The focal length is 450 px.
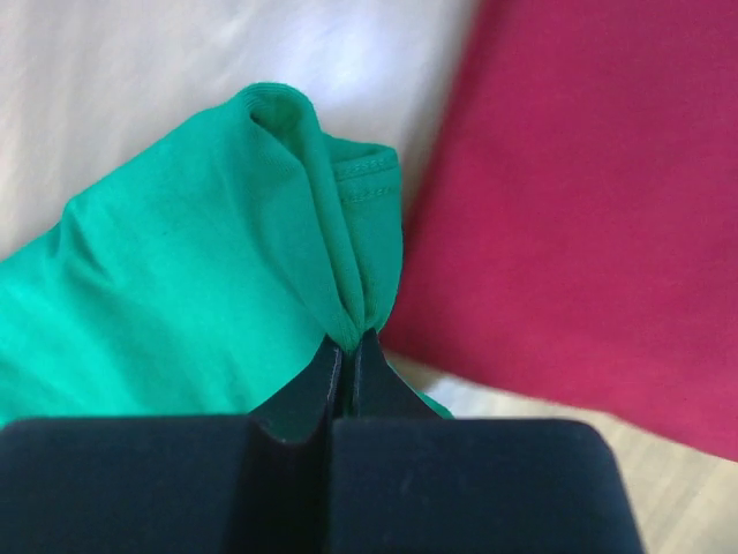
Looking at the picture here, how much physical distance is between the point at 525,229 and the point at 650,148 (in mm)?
56

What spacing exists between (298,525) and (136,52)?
0.665 ft

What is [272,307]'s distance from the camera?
0.541 feet

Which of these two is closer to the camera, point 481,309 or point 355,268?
point 355,268

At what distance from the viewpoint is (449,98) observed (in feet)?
0.652

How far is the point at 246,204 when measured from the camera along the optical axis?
0.506 feet

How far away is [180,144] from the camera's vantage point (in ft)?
0.537

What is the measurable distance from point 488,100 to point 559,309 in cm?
8.9

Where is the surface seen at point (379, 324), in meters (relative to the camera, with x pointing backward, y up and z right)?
(-0.142, -0.014, 0.002)

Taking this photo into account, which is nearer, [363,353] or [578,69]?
[363,353]

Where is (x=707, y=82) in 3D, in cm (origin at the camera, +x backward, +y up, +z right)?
(-16.8, 7.4, 12.6)

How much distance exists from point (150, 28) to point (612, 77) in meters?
0.186

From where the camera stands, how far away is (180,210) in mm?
169

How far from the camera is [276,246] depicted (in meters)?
0.151

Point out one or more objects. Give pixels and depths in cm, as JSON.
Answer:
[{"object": "red shirt", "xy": [587, 197], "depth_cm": 17.8}]

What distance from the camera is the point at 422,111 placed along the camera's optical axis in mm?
202

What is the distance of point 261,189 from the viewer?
0.491 ft

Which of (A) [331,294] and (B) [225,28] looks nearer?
(A) [331,294]
